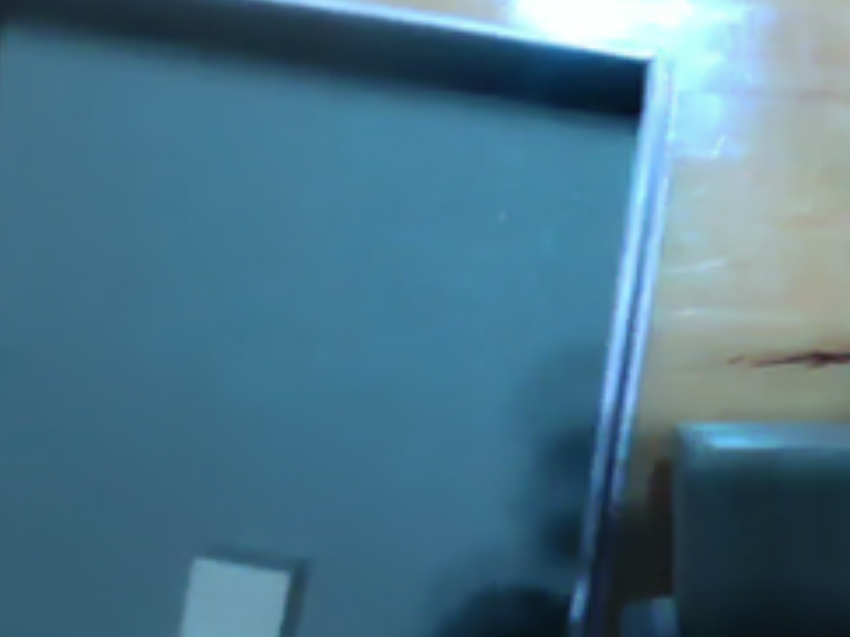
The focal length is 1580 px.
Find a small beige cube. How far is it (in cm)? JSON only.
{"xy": [239, 593], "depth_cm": 32.3}
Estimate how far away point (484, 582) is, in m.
0.347
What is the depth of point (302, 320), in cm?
34.6
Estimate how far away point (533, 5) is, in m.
0.351
